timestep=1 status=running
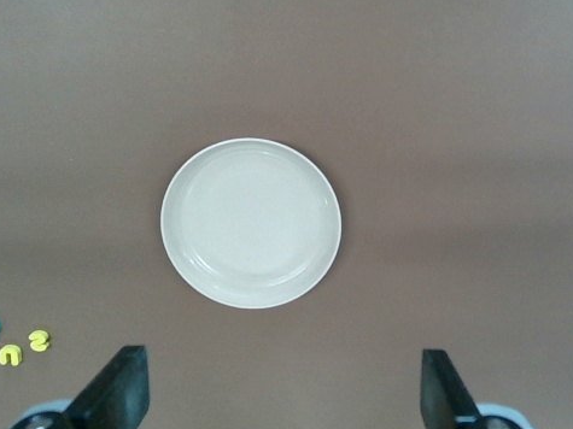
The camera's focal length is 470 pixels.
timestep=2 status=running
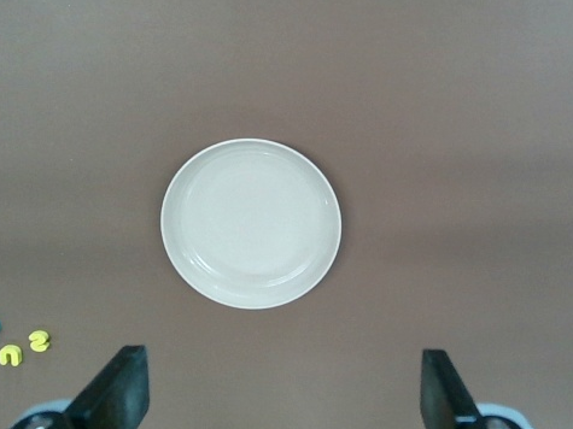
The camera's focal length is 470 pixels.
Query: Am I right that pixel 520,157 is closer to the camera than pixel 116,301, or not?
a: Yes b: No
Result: a: Yes
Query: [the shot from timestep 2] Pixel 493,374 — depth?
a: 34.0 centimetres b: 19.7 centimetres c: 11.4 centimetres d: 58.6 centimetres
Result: d: 58.6 centimetres
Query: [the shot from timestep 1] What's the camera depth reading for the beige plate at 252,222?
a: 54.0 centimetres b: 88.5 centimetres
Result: a: 54.0 centimetres
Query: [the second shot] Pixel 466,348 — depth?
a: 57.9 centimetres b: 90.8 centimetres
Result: a: 57.9 centimetres
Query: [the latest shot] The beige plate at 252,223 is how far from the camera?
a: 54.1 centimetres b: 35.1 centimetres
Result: a: 54.1 centimetres
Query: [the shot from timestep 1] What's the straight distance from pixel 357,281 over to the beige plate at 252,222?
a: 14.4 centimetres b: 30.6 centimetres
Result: a: 14.4 centimetres
